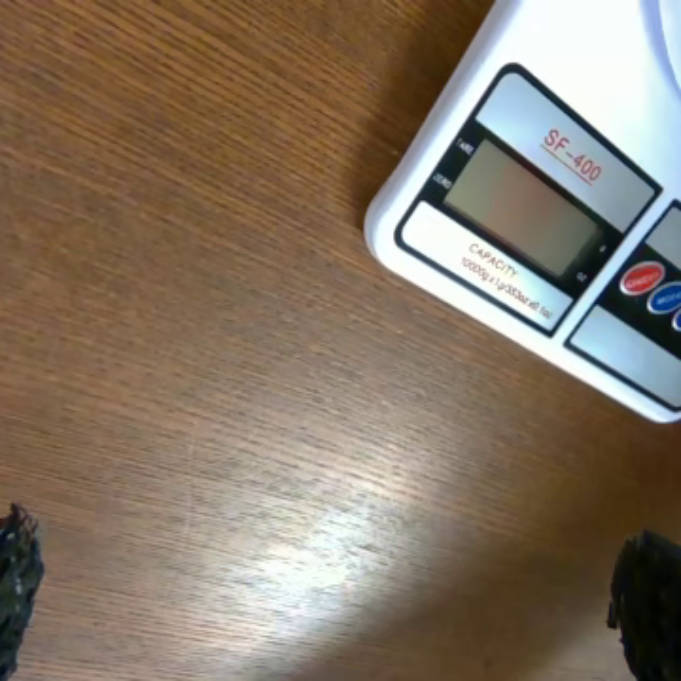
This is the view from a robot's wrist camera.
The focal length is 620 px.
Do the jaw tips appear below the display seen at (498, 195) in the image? Yes.
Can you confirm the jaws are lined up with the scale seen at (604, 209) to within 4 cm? No.
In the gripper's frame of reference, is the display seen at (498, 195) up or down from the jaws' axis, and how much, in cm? 3.3 cm up.
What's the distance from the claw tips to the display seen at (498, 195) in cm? 11.8 cm.
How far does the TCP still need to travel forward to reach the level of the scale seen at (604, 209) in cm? 11.3 cm.
